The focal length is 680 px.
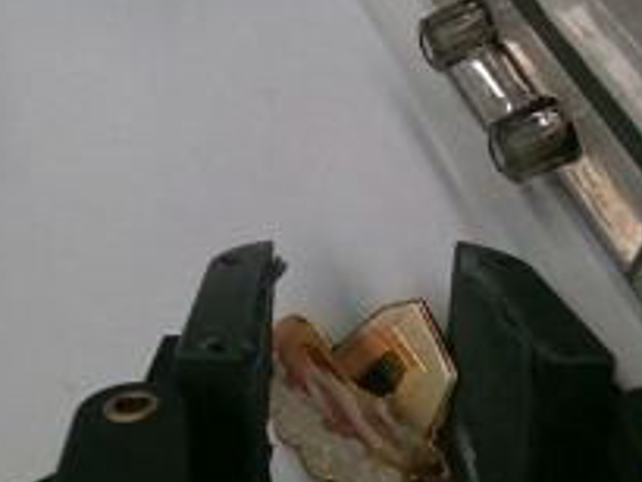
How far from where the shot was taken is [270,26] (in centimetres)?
15.1

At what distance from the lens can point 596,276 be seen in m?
0.115

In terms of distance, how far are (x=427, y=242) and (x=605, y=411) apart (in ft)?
0.198

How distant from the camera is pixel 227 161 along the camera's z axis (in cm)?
13.7

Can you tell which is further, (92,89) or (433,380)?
(92,89)

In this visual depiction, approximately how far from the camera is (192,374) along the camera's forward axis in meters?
0.067

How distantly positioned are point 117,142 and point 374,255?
0.202ft

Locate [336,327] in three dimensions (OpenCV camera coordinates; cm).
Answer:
(0.3, 1.5, 11.8)

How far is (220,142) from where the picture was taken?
0.140 meters

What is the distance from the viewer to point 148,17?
6.25 inches

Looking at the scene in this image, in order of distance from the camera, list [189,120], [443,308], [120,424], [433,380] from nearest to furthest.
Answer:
[120,424], [433,380], [443,308], [189,120]

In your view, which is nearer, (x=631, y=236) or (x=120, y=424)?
(x=120, y=424)

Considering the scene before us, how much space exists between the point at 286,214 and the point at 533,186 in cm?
4.5

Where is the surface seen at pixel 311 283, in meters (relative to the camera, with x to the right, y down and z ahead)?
(-0.002, 0.008, 0.123)

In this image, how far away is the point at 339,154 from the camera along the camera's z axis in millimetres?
134

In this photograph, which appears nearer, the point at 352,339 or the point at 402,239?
the point at 352,339

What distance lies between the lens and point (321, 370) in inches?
3.67

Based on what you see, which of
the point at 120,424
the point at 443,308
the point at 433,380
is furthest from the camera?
the point at 443,308

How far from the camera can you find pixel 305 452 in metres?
0.106

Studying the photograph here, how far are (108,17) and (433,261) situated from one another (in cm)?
9.9

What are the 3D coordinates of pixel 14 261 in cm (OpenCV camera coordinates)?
(-6.2, 0.4, 13.5)

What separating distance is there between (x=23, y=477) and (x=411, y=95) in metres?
0.100
